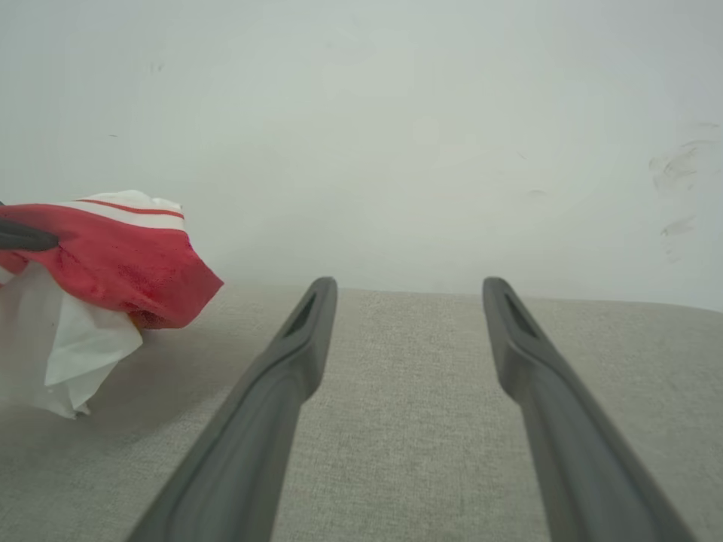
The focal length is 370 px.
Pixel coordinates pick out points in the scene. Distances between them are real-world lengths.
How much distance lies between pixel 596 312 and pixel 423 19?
0.404 metres

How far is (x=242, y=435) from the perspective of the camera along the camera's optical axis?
2.74 inches

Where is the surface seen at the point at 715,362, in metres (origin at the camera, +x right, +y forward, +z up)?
(0.294, 0.268, -0.077)

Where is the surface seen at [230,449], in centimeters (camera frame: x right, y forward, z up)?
(-2.3, 6.7, -3.1)

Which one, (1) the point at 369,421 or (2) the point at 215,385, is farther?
(2) the point at 215,385

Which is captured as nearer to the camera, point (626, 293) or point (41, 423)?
point (41, 423)

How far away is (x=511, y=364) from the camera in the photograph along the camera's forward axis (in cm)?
7.9

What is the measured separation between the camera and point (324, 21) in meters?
0.473

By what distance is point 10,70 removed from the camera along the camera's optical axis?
23.72 inches

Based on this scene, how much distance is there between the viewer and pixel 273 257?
2.121ft

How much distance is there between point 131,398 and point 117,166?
0.496 m

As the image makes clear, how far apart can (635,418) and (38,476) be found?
0.378 metres

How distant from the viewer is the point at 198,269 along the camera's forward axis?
274 mm

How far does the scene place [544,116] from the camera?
0.459 meters

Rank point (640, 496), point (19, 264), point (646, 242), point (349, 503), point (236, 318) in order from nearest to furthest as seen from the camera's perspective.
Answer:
1. point (640, 496)
2. point (349, 503)
3. point (19, 264)
4. point (236, 318)
5. point (646, 242)

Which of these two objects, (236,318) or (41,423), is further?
(236,318)

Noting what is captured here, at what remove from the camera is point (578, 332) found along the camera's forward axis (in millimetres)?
317

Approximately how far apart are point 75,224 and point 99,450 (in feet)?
0.461

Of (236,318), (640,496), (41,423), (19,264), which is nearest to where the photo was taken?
(640,496)

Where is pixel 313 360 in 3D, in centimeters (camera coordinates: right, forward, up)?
(-1.1, 8.9, -2.1)

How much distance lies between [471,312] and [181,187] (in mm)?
512

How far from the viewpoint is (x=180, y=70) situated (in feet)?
1.780

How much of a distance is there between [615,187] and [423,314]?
352 millimetres
